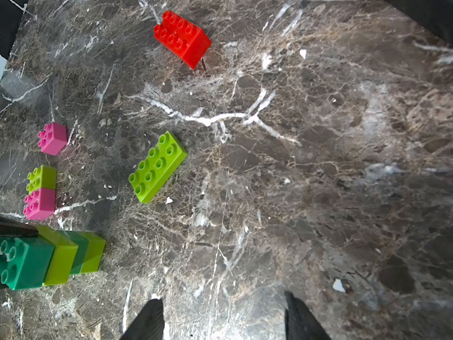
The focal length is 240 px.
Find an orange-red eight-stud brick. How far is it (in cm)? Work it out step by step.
Pixel: (181, 37)
Edges: (171, 51), (193, 24)
Apparent size = sqrt((193 - 171)**2 + (51 - 24)**2) = 35 px
Real size ~ 3.3 cm
Distance from the camera = focal length * real size / apparent size = 240 * 3.3 / 35 = 22.6 cm
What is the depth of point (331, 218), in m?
0.15
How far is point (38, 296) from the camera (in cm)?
29.8
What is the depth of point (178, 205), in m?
0.22
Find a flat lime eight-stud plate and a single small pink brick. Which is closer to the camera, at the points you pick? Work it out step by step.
Flat lime eight-stud plate: pixel (157, 166), depth ~ 22.8 cm
Single small pink brick: pixel (53, 138), depth ~ 33.5 cm
Depths: 22.8 < 33.5
Closer: flat lime eight-stud plate
